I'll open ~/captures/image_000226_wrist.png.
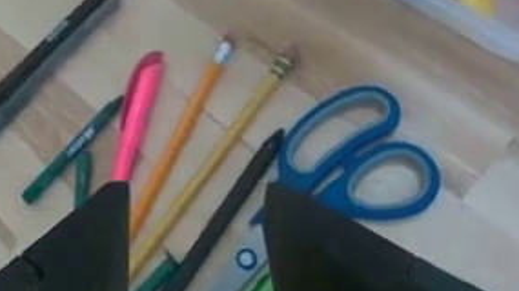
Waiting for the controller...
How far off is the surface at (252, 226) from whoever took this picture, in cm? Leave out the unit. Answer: 33.1
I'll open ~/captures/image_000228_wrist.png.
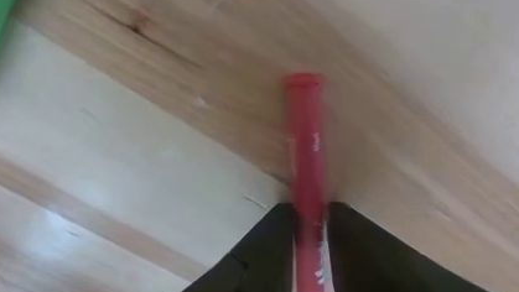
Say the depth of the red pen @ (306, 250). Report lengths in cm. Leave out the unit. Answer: 10.9
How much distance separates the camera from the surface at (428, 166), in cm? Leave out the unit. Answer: 10.3
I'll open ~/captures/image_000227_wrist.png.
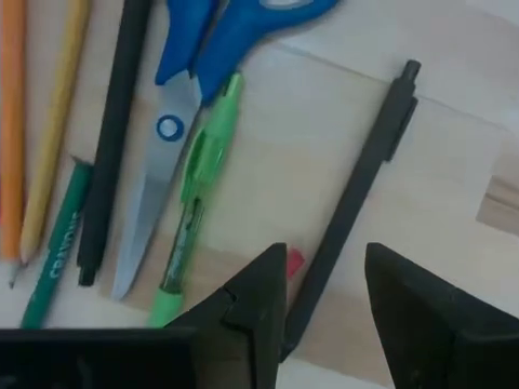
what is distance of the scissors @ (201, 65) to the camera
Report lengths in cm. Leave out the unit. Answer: 14.5
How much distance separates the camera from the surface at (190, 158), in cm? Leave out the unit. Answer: 15.2
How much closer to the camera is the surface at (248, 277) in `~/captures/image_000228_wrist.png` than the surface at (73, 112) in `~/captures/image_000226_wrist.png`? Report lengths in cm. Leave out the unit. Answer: 30.0
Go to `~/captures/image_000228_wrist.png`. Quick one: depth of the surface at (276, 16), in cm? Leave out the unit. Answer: 8.8
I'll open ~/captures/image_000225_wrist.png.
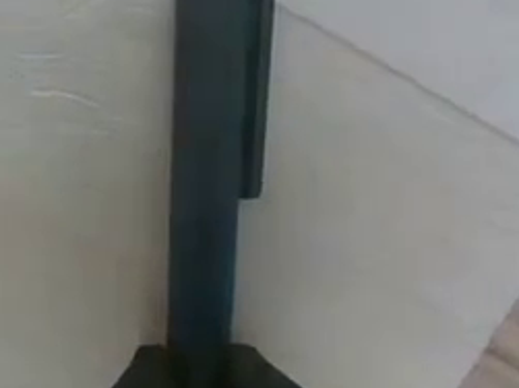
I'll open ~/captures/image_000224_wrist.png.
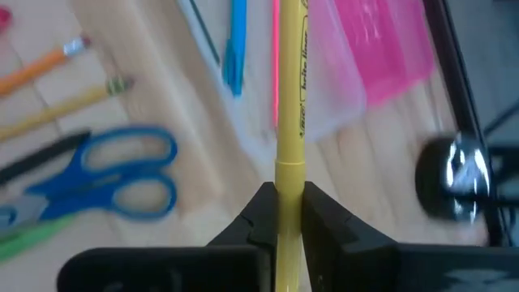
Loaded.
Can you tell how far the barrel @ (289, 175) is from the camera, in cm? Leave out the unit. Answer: 9.1
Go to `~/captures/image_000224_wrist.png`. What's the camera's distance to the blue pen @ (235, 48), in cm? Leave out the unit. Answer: 22.8
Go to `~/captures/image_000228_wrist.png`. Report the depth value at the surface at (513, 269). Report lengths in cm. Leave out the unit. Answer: 11.8
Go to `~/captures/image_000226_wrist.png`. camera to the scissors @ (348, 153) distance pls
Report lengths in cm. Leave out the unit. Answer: 33.1
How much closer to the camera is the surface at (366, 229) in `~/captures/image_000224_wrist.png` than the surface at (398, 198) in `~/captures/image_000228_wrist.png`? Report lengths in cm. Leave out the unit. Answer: 4.1
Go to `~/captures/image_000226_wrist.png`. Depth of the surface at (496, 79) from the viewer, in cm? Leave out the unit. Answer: 34.3
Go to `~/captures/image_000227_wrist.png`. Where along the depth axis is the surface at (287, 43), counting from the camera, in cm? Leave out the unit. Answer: 14.9
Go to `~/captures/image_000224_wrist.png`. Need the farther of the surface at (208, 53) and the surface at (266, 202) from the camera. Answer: surface at (208, 53)
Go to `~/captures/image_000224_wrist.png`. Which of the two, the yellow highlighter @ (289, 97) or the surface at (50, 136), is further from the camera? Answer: surface at (50, 136)
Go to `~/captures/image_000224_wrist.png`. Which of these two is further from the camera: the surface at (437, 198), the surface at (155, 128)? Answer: surface at (437, 198)
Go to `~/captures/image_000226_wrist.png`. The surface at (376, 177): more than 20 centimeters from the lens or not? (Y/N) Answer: Y
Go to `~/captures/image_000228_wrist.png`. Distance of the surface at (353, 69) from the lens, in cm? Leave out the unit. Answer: 9.2
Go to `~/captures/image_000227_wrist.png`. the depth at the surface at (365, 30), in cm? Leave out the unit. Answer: 14.7
